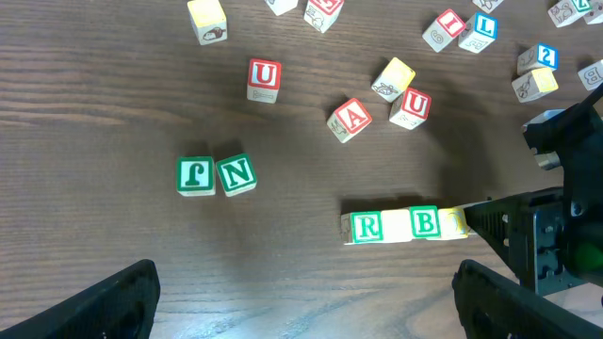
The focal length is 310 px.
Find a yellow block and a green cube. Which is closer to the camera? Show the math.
Yellow block: pixel (543, 75), depth ~ 36.7 cm
Green cube: pixel (236, 168), depth ~ 26.9 cm
Compare the depths: 26.9 < 36.7
Answer: green cube
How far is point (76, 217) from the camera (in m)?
0.263
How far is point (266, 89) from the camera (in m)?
0.294
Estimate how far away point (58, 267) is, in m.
0.252
